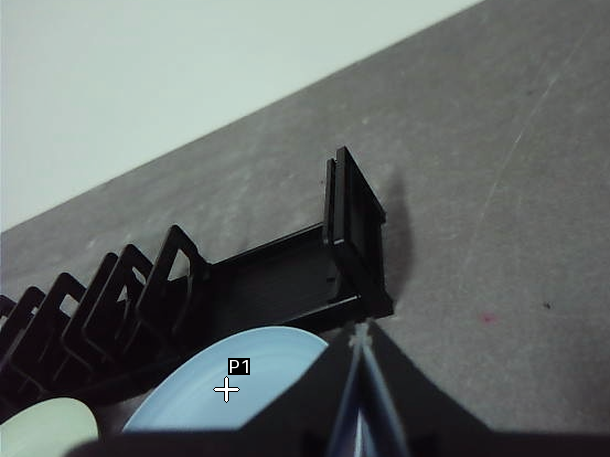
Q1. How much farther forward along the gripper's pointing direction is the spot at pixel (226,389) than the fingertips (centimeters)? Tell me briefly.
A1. About 19.8 cm.

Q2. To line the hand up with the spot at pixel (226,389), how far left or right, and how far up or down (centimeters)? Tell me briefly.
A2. Shift it 10.3 cm to the left and 17.3 cm down.

